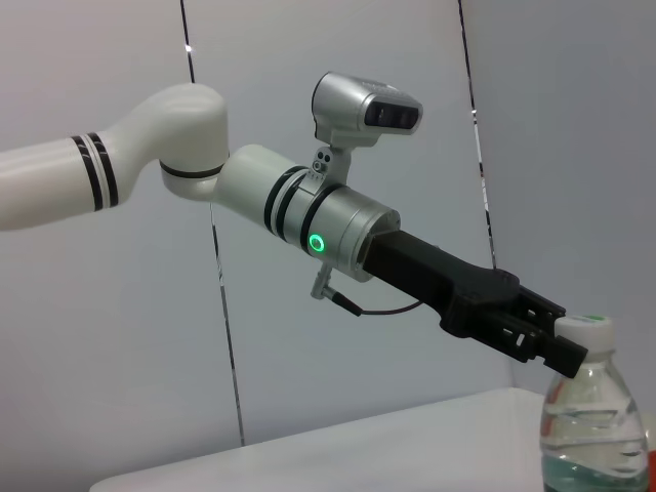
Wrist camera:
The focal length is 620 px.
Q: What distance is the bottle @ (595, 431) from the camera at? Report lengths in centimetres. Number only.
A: 35.2
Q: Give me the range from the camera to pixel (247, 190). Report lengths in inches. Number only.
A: 18.0
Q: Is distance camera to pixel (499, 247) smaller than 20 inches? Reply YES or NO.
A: NO
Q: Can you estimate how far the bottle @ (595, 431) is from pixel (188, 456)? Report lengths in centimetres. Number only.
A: 59.6
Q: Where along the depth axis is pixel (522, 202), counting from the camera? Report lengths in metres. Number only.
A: 0.854
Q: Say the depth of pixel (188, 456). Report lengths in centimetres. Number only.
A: 81.4
